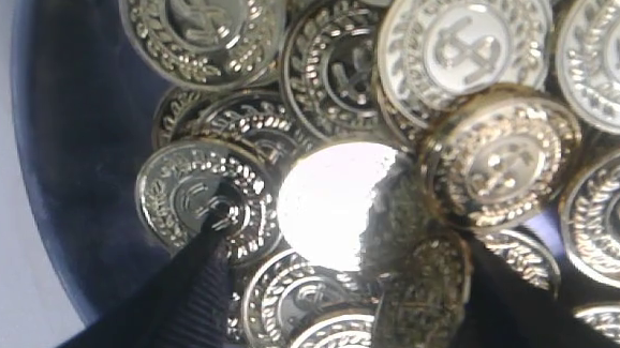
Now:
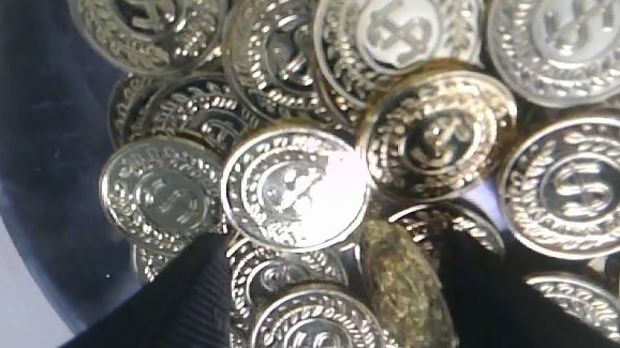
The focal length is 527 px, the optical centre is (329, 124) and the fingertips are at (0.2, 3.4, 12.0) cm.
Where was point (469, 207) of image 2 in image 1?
[525, 233]
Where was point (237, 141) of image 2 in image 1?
[289, 159]
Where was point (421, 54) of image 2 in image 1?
[488, 74]
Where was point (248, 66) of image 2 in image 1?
[305, 84]
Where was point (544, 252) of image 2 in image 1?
[606, 281]
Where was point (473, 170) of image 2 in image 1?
[533, 199]
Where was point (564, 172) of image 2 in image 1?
out of view
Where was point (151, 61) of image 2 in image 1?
[203, 74]
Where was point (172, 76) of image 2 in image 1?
[224, 91]
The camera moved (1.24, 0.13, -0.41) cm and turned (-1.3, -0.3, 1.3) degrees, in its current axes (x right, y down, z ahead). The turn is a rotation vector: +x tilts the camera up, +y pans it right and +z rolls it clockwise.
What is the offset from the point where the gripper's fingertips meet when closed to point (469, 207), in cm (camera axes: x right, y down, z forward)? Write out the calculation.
In image 1: (525, 233)
Lens distortion: small
Without the rotation = (525, 233) rotated by (1.3, 0.3, -1.3) degrees = (530, 216)
Parallax in x = 530 − 469 = 61 px
Pixels from centre = 530 − 329 = 201 px
Depth = (focal length × move right − pixels from centre × move ahead) / parallax = (527 × 1.24 − 201 × (-0.41)) / 61 = (653.48 − (-82.41)) / 61 = 735.89 / 61 = 12.1 cm
Right of the camera = (x − centre x) × depth / focal length = (469 − 329) × 12.1 / 527 = 3.2 cm
Down from the camera = (y − centre y) × depth / focal length = (207 − 124) × 12.1 / 527 = 1.9 cm
Offset = (right, down, depth) − fingertips = (3.2, 1.9, 12.1) − (0.2, 3.4, 12.0) = (3.0, -1.5, 0.1) cm
Between the fingers? maybe
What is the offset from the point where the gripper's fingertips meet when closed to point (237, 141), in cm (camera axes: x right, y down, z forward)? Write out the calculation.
In image 1: (289, 159)
Lens distortion: small
Without the rotation = (289, 159) rotated by (1.3, 0.3, -1.3) degrees = (292, 148)
Parallax in x = 292 − 237 = 55 px
Pixels from centre = 292 − 329 = -37 px
Depth = (focal length × move right − pixels from centre × move ahead) / parallax = (527 × 1.24 − (-37) × (-0.41)) / 55 = (653.48 − 15.17) / 55 = 638.31 / 55 = 11.6 cm
Right of the camera = (x − centre x) × depth / focal length = (237 − 329) × 11.6 / 527 = -2.0 cm
Down from the camera = (y − centre y) × depth / focal length = (141 − 124) × 11.6 / 527 = 0.4 cm
Offset = (right, down, depth) − fingertips = (-2.0, 0.4, 11.6) − (0.2, 3.4, 12.0) = (-2.2, -3.0, -0.4) cm
Between the fingers? no
